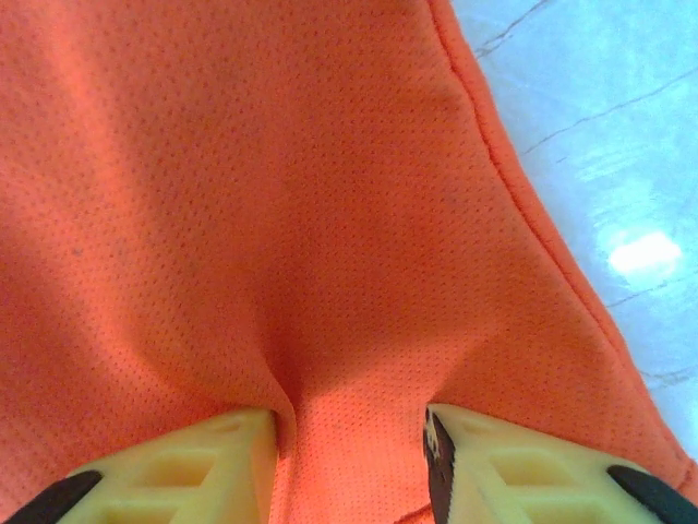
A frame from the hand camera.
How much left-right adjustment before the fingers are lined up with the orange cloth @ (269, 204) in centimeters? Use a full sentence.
Lining my fingers up with the orange cloth @ (269, 204) takes a sideways move of 1.5 cm left.

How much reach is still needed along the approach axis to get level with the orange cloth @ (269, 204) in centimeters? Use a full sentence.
The remaining forward travel before the fingers are even with the orange cloth @ (269, 204) is 0.7 cm.

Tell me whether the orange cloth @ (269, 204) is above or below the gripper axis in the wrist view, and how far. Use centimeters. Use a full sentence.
In the end effector frame, the vertical misalignment between the approach axis and the orange cloth @ (269, 204) is 4.8 cm up.

